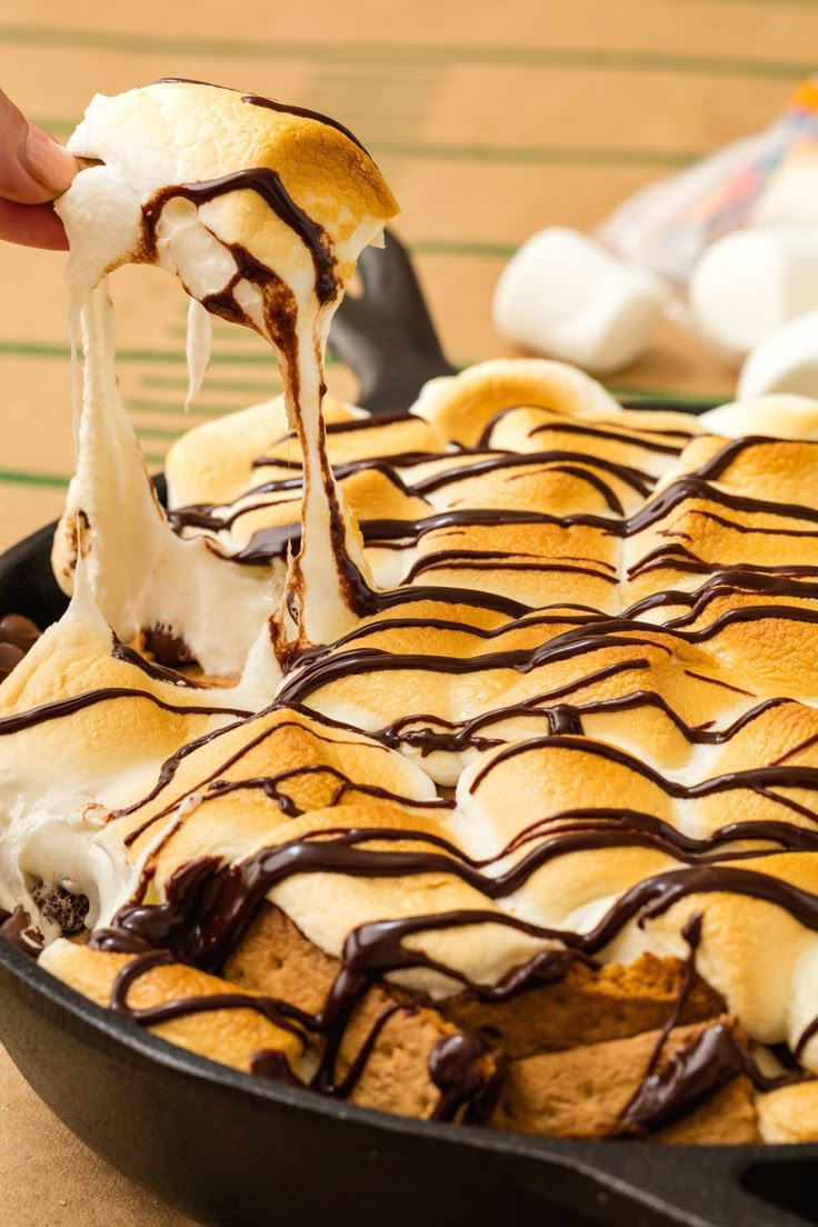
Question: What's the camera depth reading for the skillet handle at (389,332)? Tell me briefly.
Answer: Roughly 501 mm.

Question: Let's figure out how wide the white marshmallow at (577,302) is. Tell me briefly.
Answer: The white marshmallow at (577,302): about 29 mm.

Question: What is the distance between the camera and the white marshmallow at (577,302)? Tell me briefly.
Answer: 579 mm from the camera.

